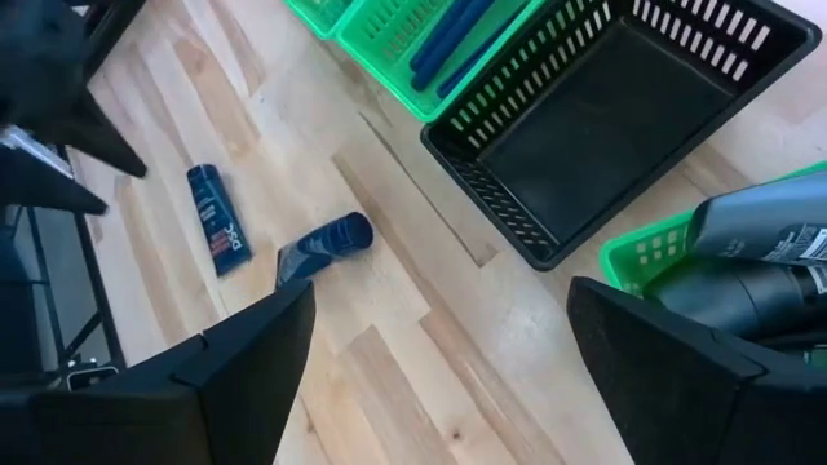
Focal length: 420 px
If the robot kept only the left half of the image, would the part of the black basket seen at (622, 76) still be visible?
No.
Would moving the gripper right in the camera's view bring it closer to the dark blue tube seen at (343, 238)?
No.
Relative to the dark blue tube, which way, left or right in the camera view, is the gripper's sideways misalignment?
Right.
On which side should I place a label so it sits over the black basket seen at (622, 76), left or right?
Right.
